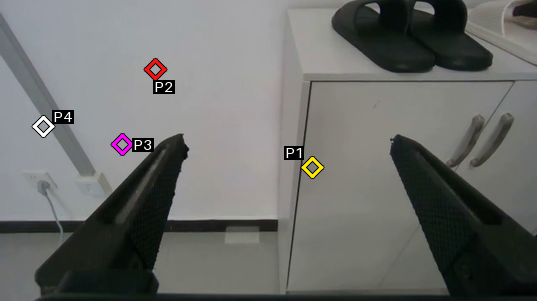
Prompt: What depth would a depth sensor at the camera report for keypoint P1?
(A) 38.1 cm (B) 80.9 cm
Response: (A) 38.1 cm

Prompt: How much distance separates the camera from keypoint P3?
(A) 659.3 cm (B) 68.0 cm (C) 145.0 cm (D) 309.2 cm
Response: (B) 68.0 cm

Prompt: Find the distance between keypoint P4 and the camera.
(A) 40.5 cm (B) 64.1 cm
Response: (B) 64.1 cm

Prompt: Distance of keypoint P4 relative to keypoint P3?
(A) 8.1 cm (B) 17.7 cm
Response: (B) 17.7 cm

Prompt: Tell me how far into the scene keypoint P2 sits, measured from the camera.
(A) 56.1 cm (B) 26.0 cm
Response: (A) 56.1 cm

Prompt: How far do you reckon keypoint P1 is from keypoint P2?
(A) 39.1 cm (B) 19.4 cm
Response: (A) 39.1 cm

